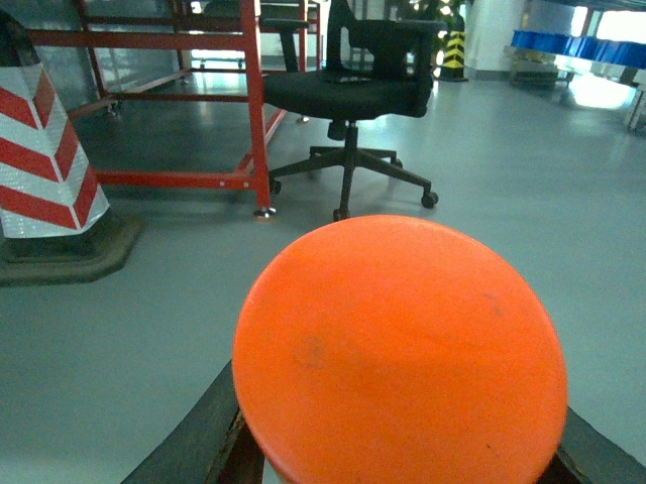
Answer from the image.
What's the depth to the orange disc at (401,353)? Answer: Close to 0.061 metres.
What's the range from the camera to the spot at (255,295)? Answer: It's about 0.065 metres away.
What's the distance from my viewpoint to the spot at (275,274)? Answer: The camera is 0.065 metres from the spot at (275,274).
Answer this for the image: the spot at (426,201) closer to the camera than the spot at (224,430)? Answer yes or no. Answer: No.
